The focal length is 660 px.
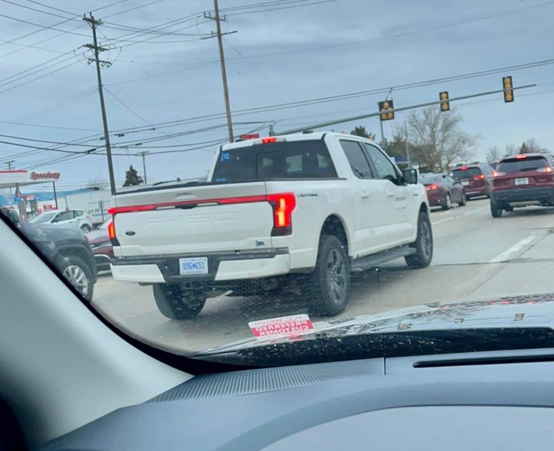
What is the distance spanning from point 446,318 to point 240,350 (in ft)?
2.82

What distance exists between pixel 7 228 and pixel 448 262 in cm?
778

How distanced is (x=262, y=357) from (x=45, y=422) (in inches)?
32.4

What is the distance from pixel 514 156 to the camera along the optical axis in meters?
18.0

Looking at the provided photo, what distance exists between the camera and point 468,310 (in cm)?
296

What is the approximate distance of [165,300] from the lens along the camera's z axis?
216 inches

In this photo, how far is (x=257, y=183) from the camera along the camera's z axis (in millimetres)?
5730

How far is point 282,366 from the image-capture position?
8.43 feet

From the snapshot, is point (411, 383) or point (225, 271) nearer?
point (411, 383)

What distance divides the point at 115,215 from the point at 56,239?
2867 millimetres

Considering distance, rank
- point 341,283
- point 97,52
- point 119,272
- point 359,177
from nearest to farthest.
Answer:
point 97,52
point 119,272
point 341,283
point 359,177

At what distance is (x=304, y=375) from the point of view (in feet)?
7.69

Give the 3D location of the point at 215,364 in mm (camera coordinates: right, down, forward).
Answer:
(-244, 547, 2619)

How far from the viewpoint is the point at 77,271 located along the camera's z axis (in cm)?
264

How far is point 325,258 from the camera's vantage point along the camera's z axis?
6.21 meters

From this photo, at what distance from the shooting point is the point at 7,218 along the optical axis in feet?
7.29

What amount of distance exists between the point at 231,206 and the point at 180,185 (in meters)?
0.47

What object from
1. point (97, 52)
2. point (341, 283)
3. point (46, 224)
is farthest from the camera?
point (341, 283)

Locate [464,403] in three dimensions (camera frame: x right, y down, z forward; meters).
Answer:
(0.54, 0.51, 1.91)

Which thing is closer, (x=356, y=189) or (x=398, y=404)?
(x=398, y=404)

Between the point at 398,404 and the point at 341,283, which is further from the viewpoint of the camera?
the point at 341,283

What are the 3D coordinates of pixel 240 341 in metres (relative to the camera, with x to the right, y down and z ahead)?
(-0.17, 0.54, 3.09)

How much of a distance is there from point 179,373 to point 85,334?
45 centimetres
